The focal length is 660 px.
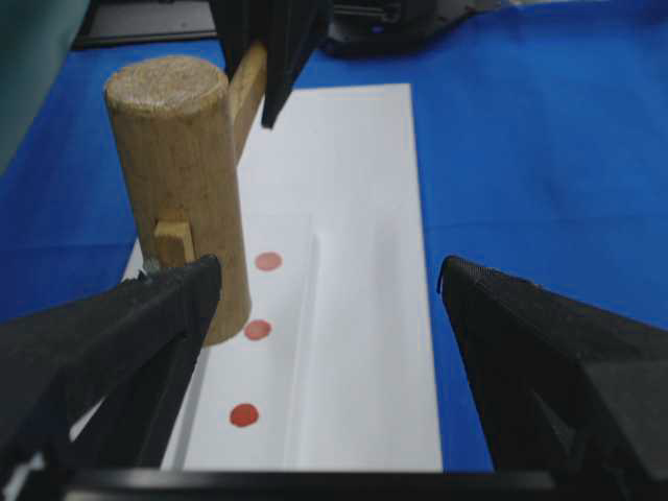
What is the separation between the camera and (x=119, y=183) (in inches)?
21.92

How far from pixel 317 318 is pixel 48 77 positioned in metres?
0.431

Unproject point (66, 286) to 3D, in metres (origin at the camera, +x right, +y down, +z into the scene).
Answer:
(-0.183, 0.028, 0.475)

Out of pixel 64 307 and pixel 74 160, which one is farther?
pixel 74 160

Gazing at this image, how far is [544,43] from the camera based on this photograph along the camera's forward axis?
65.1cm

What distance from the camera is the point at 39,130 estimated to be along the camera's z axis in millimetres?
625

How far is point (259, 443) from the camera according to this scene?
0.348m

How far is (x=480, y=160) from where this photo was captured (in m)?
0.534

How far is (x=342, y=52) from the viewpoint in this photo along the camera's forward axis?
665 millimetres

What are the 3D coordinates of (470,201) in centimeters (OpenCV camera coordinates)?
(11.1, -3.4, 50.0)

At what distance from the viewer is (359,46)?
65.3 cm

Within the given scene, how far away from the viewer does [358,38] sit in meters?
0.650

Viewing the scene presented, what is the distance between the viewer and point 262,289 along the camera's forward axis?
1.399 feet

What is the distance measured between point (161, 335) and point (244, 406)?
0.248 metres

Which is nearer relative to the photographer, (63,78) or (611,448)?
(611,448)

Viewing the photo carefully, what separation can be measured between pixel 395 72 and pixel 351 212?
20.5 centimetres

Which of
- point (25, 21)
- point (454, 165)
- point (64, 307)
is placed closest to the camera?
point (64, 307)

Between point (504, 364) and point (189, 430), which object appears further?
point (189, 430)

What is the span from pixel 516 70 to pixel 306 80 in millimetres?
198

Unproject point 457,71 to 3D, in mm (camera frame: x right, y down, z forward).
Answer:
(128, -166, 629)

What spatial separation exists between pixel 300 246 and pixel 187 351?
308 millimetres

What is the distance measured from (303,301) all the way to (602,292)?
193 mm

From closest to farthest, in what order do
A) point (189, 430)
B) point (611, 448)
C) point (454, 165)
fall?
1. point (611, 448)
2. point (189, 430)
3. point (454, 165)
